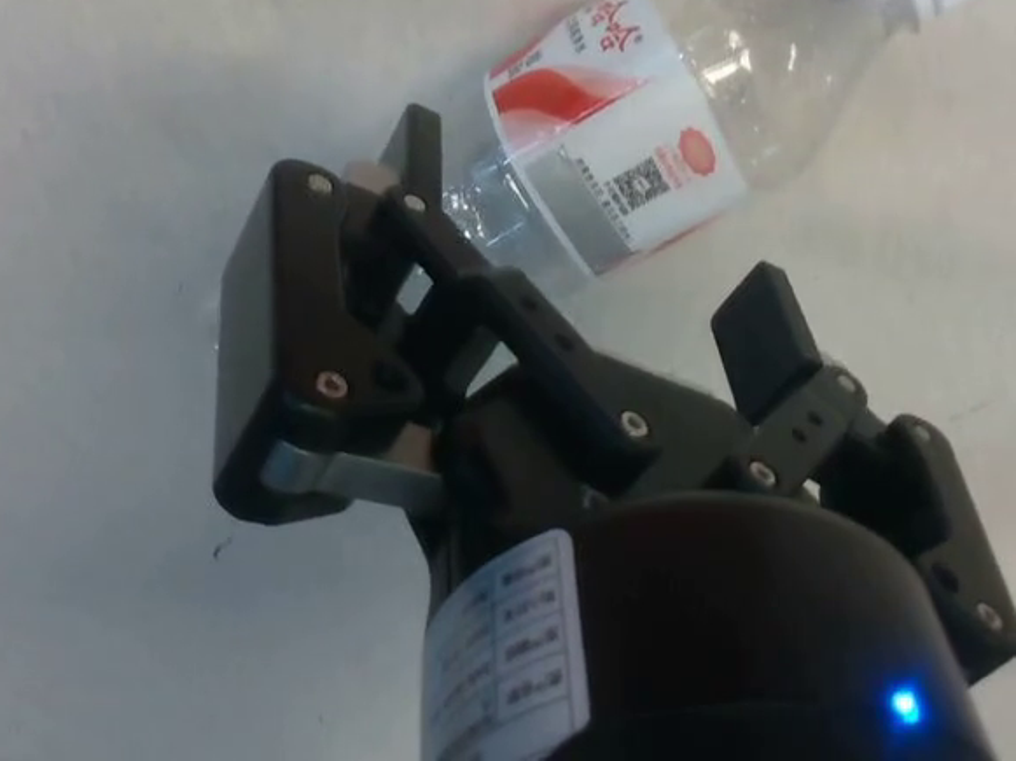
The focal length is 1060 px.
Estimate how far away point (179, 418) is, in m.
0.402
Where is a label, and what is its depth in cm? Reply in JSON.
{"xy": [605, 123], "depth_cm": 26.6}
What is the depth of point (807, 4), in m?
0.266
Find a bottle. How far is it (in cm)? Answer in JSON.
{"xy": [675, 100], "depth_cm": 26.1}
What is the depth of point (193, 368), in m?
0.387
